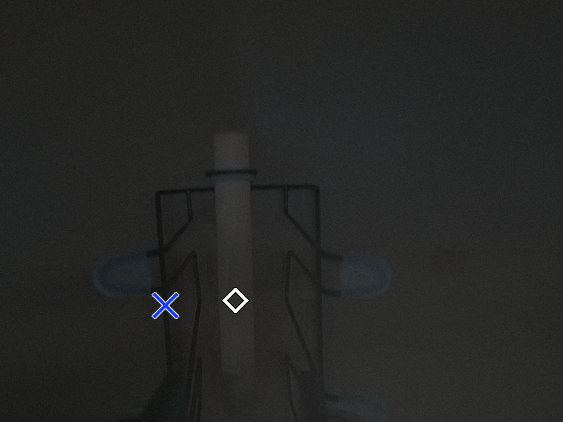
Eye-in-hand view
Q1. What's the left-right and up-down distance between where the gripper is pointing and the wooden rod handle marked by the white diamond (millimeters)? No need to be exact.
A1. 2 millimeters to the left; 40 millimeters up

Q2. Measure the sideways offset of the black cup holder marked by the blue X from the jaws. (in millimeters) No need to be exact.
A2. 73 millimeters to the left

